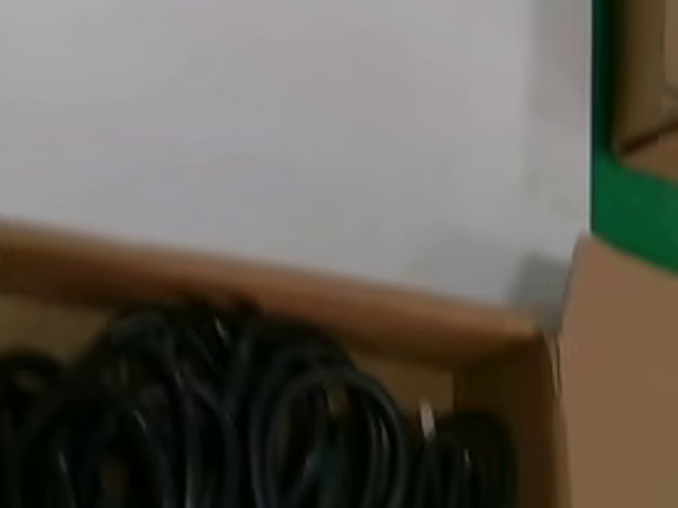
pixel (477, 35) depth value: 42 cm
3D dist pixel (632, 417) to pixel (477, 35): 17 cm
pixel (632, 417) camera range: 34 cm
